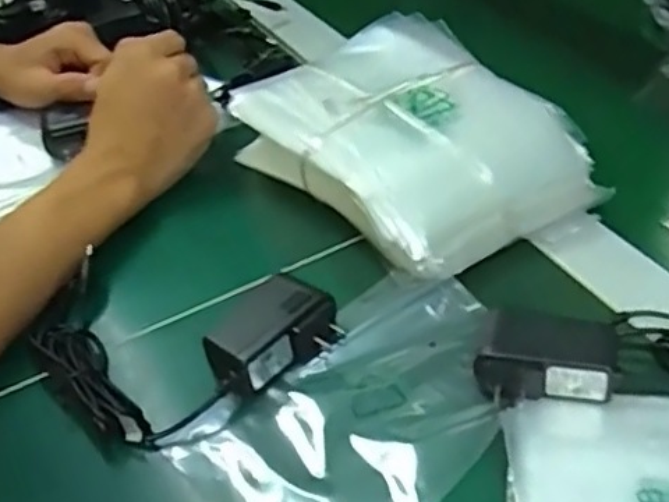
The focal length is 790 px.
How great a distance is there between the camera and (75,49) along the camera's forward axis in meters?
0.637

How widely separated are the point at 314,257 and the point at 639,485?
0.252 meters

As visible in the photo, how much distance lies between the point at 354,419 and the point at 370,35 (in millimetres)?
317

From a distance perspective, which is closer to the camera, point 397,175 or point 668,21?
point 397,175

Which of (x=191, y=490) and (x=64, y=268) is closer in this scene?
(x=191, y=490)

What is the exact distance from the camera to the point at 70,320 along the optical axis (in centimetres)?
47.8

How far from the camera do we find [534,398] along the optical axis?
0.411 m

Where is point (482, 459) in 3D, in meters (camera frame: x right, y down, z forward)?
(0.075, 0.104, 0.392)

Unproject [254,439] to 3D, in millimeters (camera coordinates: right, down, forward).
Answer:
(-42, 101, 425)

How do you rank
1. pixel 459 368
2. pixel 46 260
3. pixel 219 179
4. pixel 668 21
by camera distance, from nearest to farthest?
1. pixel 459 368
2. pixel 46 260
3. pixel 219 179
4. pixel 668 21

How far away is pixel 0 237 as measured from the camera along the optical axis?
477 millimetres

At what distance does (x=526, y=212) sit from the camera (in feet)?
1.657

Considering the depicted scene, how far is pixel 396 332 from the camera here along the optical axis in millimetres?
459

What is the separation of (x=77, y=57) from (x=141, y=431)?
13.63 inches

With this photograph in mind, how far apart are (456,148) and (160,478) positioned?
0.861 ft

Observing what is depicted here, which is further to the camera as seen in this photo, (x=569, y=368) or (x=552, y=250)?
(x=552, y=250)

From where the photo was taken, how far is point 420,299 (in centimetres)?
46.7

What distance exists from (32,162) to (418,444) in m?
0.401

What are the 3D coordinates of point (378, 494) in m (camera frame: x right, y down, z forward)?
(0.022, 0.118, 0.383)

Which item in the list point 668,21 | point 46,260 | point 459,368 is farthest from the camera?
point 668,21

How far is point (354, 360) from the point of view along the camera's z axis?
1.475 feet

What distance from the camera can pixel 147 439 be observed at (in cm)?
42.1

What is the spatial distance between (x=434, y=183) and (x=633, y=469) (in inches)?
8.29
